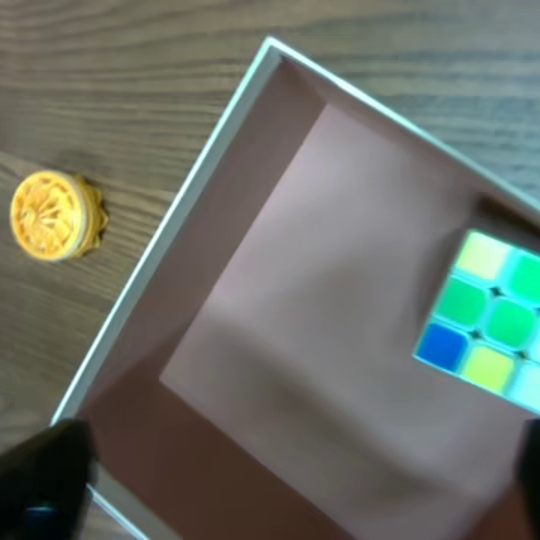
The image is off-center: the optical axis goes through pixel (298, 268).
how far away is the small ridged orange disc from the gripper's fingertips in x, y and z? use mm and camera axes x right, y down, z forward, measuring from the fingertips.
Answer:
-137, -64, 182
